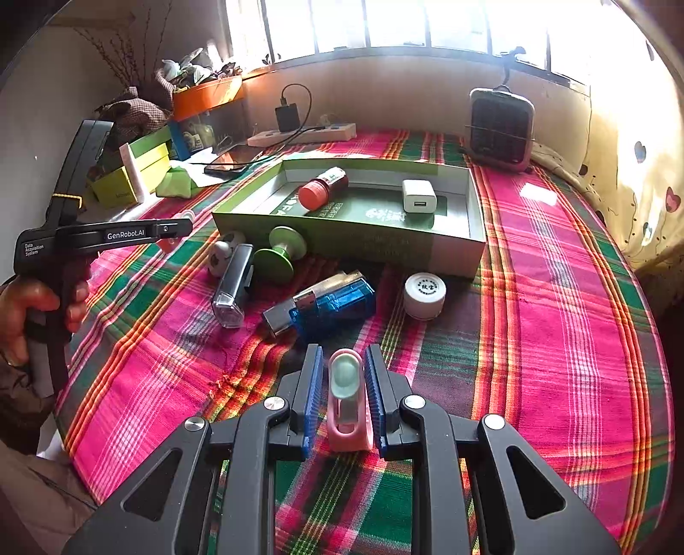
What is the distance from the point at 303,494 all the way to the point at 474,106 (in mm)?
488

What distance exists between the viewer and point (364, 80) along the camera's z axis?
18.67 inches

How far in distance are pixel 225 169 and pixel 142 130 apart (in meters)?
0.333

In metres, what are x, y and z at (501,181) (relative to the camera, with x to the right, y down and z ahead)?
(0.233, -0.152, 0.306)

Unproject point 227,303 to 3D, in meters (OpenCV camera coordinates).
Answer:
(-0.072, 0.011, 0.158)

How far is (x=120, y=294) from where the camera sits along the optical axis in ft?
0.726

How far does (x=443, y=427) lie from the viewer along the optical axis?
0.063 metres

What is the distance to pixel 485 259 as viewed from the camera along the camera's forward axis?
19.5 centimetres

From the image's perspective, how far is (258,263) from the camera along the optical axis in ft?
0.631

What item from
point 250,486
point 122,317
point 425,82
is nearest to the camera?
point 250,486

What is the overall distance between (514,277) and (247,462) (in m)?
0.210

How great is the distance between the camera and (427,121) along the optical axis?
1.618ft

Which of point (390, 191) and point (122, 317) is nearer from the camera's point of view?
point (122, 317)

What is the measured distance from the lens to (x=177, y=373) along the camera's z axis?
0.491ft

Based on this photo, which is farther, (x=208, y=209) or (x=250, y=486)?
(x=208, y=209)

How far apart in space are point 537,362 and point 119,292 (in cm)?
39.4

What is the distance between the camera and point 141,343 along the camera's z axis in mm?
169

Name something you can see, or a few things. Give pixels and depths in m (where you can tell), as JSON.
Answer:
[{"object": "green spool", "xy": [278, 256], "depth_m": 0.181}, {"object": "blue lighter", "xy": [329, 305], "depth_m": 0.155}, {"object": "small fan heater", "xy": [500, 128], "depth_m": 0.295}, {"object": "small ball toy", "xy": [222, 252], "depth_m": 0.207}, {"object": "clear-capped tube", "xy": [233, 290]}, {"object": "white jar", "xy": [425, 295], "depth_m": 0.154}]
